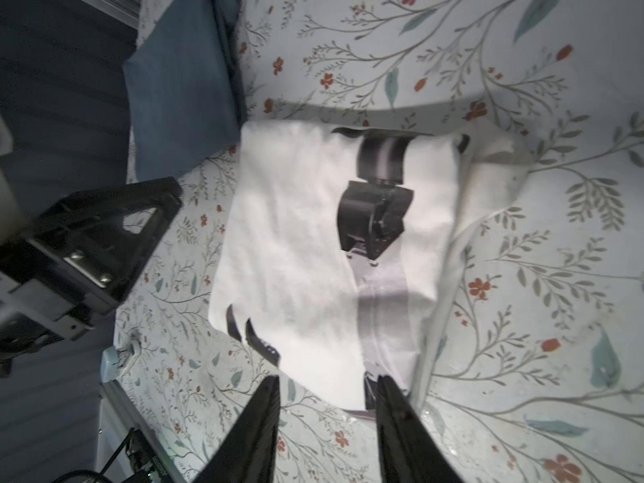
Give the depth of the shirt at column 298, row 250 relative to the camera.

roughly 25.0 centimeters

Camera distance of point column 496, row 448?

roughly 18.1 centimeters

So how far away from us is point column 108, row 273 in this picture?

roughly 19.0 centimeters

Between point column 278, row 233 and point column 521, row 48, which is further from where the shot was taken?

point column 278, row 233

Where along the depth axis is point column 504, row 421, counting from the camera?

roughly 17.8 centimeters

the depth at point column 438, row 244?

roughly 17.2 centimeters

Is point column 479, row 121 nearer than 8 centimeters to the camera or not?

nope

